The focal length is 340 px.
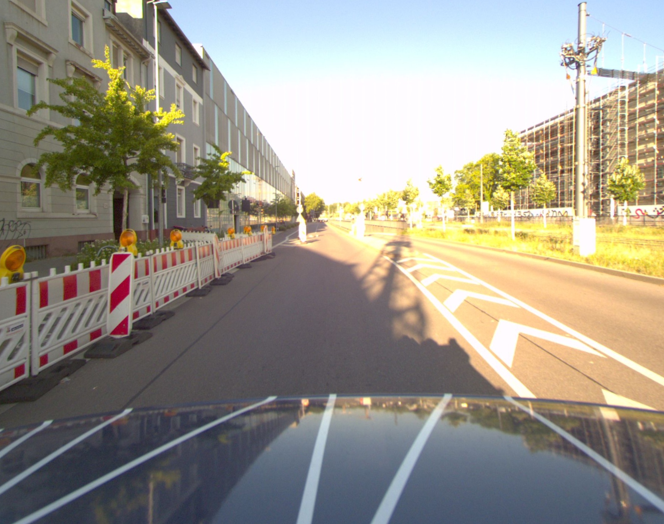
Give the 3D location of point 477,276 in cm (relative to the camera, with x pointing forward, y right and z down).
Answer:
(952, 404, 36)

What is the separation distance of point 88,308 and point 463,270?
30.0 ft

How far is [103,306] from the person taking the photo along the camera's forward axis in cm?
424

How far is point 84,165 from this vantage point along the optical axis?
9.87 m

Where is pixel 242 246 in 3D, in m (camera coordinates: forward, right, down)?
(11.64, -3.03, -0.54)

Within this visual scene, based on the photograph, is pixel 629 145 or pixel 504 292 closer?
pixel 504 292

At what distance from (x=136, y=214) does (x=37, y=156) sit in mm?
7484

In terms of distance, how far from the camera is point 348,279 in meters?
9.40

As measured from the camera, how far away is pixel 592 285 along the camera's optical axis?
25.3 ft

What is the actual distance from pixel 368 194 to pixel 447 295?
61.8 m

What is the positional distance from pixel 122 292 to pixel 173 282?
194 centimetres

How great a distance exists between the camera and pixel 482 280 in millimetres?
8687

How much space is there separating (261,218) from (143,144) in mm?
49190

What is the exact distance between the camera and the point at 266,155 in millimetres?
63472

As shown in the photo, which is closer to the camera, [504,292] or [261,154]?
[504,292]

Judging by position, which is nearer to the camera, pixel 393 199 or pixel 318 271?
pixel 318 271

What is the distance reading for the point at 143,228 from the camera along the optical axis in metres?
19.6

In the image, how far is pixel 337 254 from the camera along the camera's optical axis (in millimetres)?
15829

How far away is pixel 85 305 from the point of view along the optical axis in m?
4.13

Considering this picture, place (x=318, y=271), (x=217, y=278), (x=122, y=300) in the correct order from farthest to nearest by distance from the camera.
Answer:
(x=318, y=271), (x=217, y=278), (x=122, y=300)

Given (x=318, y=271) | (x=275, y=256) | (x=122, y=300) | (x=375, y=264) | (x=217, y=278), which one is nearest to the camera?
(x=122, y=300)

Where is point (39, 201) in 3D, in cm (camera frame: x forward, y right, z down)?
(1253, -1087, -228)

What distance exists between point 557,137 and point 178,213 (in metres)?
67.4
